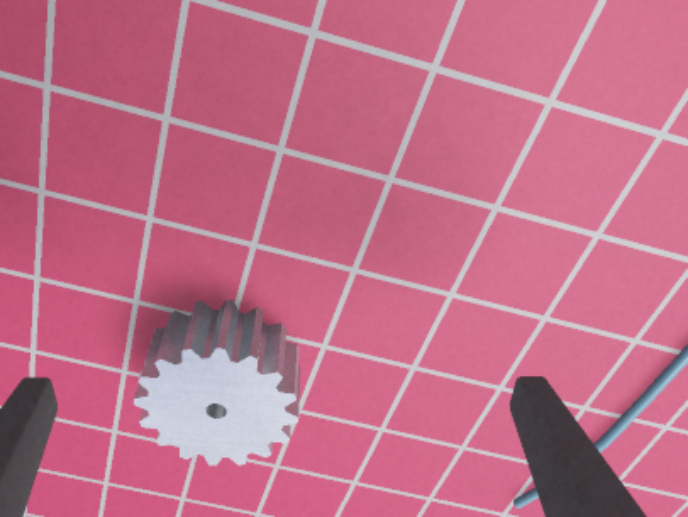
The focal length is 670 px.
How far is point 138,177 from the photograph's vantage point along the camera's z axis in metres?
0.16

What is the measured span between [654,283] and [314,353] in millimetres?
91

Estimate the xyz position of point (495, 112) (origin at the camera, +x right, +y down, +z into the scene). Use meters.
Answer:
(0.033, -0.032, 0.154)

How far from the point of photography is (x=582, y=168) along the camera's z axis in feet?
0.53

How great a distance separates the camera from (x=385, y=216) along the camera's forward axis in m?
0.17

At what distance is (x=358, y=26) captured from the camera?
0.14 m

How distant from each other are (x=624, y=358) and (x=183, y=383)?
0.12 metres

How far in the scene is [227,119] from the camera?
15.3 cm

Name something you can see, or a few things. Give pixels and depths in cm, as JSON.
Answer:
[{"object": "gear", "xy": [221, 383], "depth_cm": 16.8}]

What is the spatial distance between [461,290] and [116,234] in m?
0.09

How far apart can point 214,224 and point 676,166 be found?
0.358 feet

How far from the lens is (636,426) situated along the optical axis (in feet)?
0.68

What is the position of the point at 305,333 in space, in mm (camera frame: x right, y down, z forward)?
(-11, 21, 186)

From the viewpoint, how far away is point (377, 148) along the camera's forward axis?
157mm

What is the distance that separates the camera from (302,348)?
0.19m
